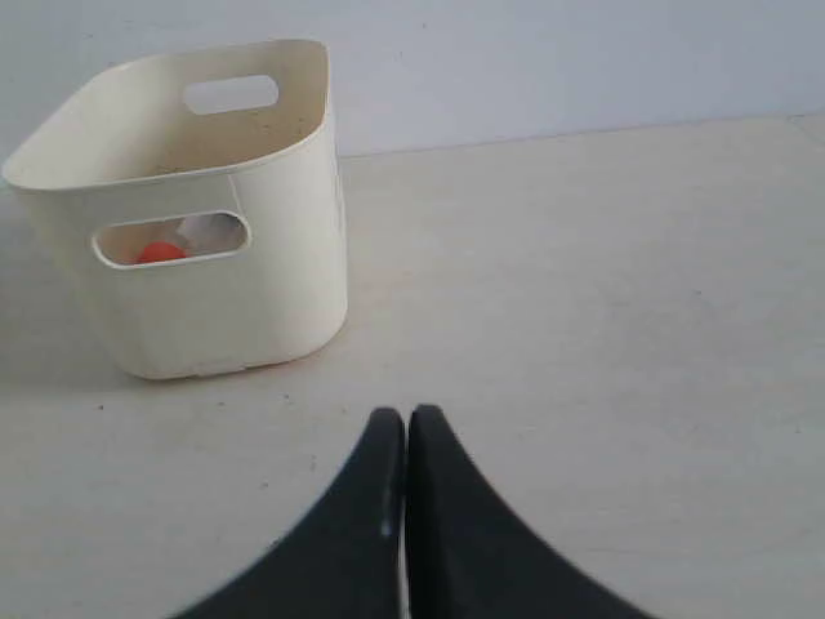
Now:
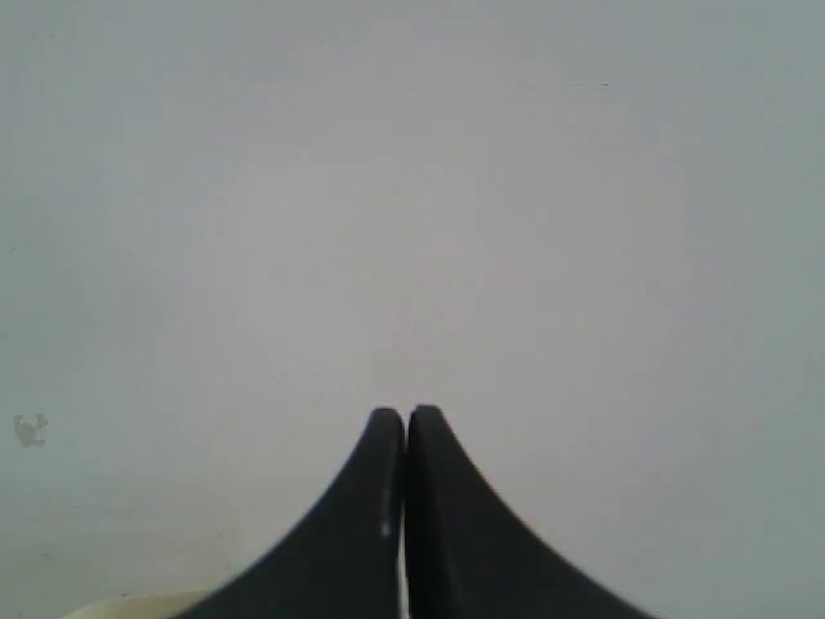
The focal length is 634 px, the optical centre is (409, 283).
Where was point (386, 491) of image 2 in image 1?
on the gripper
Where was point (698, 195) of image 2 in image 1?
out of view
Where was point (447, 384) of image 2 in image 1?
out of view
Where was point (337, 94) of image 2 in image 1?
out of view
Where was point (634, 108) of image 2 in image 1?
out of view
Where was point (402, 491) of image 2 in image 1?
on the gripper
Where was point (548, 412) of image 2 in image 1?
out of view
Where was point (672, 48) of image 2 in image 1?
out of view
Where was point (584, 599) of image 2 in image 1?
on the gripper
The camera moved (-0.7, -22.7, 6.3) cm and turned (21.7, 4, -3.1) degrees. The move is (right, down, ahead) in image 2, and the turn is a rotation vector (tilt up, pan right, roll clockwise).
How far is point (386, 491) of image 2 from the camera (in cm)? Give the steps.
Same point in image 1: it moves with the camera, so can't triangulate
Estimated depth ≈ 8.5 cm
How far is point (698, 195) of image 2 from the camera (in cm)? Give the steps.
Same point in image 1: out of view, so can't triangulate
Estimated depth ≈ 49.3 cm
